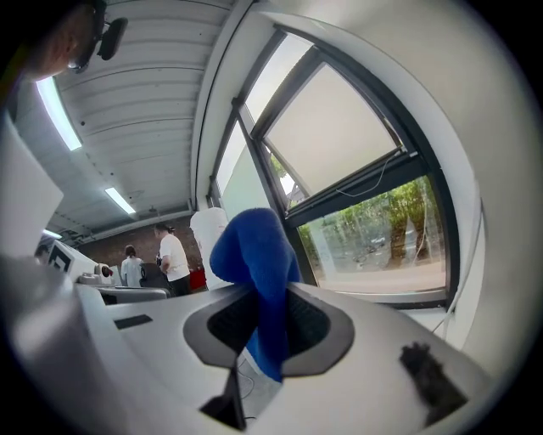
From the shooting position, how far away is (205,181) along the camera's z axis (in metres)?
2.647

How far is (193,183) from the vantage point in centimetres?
267.9

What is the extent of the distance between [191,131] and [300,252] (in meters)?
2.317

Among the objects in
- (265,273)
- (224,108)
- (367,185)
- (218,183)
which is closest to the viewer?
(265,273)

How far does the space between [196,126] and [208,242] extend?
5.431 feet

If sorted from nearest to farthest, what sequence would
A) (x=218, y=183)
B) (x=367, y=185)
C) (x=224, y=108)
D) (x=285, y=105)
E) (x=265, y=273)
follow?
(x=265, y=273)
(x=367, y=185)
(x=285, y=105)
(x=224, y=108)
(x=218, y=183)

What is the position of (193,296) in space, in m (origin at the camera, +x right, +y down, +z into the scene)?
(-0.051, 0.050, 0.066)

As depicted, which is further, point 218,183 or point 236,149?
point 218,183

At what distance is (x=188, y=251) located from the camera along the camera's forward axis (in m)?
3.414

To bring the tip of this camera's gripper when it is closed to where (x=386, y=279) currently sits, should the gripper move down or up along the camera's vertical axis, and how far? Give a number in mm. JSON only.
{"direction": "down", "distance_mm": 318}

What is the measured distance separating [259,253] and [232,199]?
6.495 feet

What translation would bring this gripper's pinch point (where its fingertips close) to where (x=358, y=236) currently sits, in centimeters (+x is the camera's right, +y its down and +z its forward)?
(51.5, 6.4, 58.4)

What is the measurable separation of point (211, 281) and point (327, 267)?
2.826 feet

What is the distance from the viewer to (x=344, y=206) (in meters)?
0.609

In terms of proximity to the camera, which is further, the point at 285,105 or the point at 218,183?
the point at 218,183

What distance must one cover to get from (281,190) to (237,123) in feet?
3.834

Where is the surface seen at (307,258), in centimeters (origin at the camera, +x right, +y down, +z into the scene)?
(26.5, 33.1, 98.1)

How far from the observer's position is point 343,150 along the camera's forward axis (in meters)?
0.714

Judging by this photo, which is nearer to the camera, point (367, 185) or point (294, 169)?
point (367, 185)

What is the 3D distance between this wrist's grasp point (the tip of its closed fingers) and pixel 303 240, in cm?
95.2

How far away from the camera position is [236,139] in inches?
58.74

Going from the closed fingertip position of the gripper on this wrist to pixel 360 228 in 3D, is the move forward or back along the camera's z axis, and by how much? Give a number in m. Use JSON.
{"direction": "forward", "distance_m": 0.565}

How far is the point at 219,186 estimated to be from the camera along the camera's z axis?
2.457m

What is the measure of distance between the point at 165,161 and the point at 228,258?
2.882m

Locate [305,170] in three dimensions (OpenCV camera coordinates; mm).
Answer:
(251, -373, 973)

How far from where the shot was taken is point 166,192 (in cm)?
270.2

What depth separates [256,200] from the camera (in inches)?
54.32
